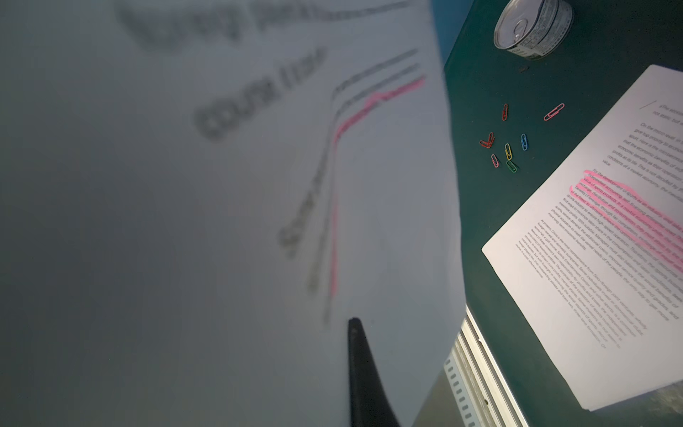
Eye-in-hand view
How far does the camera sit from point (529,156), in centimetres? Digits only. 37.4
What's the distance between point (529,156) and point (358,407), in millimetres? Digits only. 442
